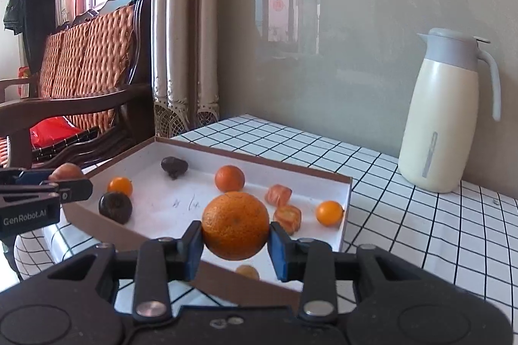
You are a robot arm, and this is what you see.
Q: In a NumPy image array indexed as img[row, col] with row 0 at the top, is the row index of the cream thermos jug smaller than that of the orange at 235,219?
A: yes
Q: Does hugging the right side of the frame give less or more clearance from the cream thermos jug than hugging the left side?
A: less
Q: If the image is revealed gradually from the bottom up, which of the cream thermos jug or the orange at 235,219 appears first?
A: the orange
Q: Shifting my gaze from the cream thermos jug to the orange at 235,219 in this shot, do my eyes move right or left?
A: left
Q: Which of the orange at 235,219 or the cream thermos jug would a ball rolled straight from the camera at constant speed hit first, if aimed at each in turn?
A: the orange
